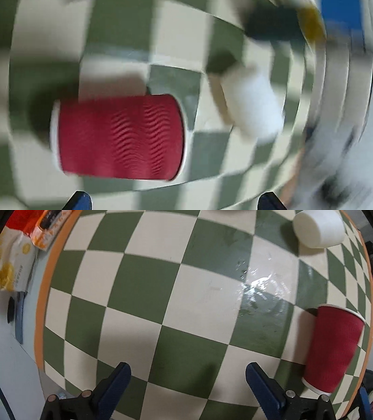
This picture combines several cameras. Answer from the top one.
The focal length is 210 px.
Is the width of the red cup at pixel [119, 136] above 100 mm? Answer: no
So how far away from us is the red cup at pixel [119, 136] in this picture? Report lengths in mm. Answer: 155
